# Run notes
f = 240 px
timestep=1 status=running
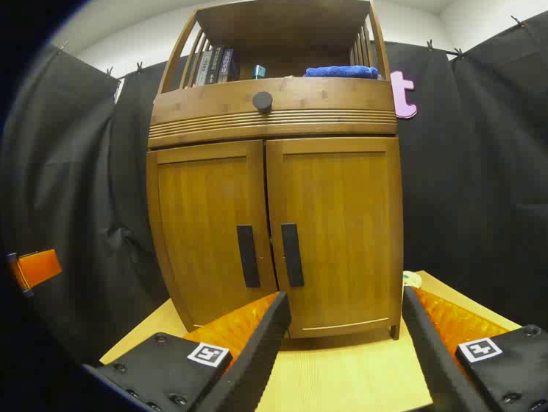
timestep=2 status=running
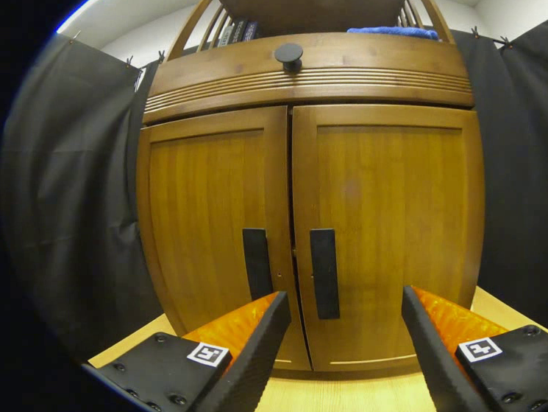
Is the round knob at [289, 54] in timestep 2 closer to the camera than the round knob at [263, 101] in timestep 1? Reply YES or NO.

YES

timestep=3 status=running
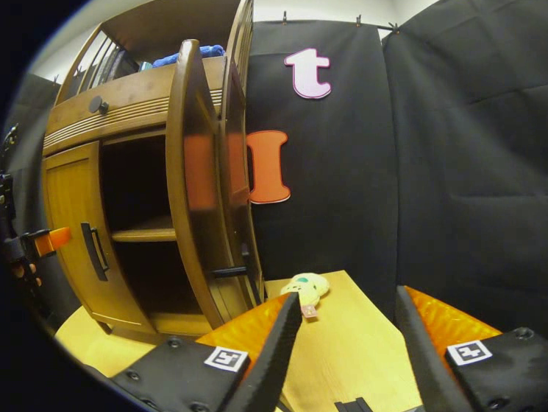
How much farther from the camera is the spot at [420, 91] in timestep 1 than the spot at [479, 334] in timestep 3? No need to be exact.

0.86 meters

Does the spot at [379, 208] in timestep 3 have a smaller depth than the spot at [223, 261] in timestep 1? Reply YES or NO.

NO

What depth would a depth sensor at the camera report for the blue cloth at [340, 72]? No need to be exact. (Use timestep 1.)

about 0.47 meters

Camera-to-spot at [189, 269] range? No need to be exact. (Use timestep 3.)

about 0.15 meters

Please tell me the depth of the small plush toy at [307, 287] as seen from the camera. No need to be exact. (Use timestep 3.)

about 0.79 meters

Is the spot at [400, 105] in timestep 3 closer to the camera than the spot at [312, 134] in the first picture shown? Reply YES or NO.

NO

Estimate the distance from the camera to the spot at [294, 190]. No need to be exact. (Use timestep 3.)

about 1.01 meters

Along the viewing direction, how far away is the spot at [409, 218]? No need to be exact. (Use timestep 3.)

about 0.93 meters

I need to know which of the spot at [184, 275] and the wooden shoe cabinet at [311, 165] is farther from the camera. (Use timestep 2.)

the spot at [184, 275]

